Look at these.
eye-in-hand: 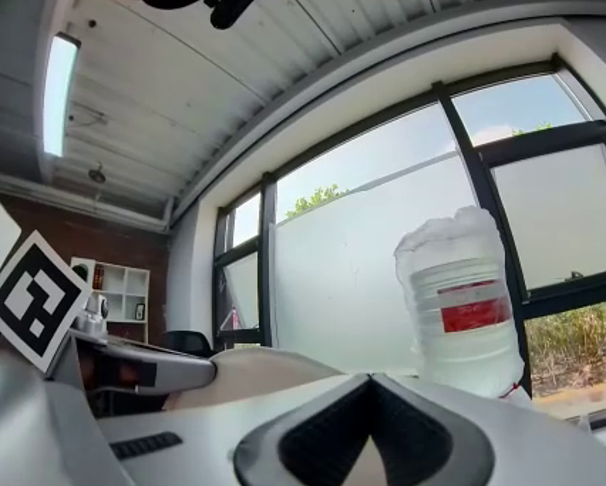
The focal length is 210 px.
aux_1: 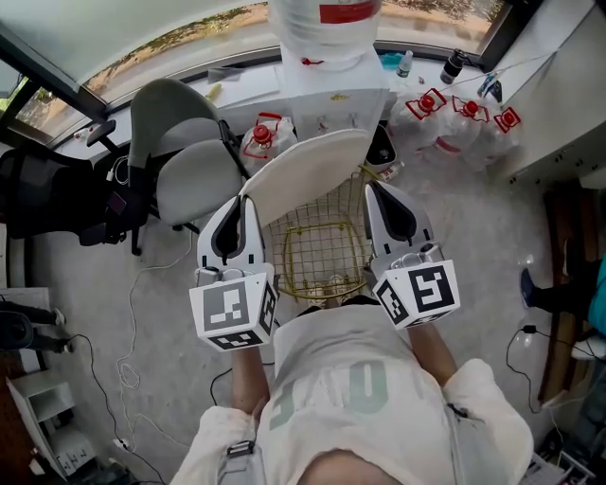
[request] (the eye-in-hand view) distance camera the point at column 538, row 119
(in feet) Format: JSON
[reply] {"estimate_ft": 2.3}
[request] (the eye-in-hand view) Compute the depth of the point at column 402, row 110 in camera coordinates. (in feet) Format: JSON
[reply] {"estimate_ft": 4.3}
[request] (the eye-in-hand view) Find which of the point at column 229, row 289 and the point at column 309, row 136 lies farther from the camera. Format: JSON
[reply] {"estimate": "point at column 229, row 289"}
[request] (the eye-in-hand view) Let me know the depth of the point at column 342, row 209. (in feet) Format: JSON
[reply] {"estimate_ft": 4.9}
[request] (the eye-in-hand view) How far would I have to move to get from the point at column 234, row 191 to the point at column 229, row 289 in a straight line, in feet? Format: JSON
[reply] {"estimate_ft": 3.5}
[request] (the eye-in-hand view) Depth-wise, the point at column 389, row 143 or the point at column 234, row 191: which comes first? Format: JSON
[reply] {"estimate": "point at column 389, row 143"}
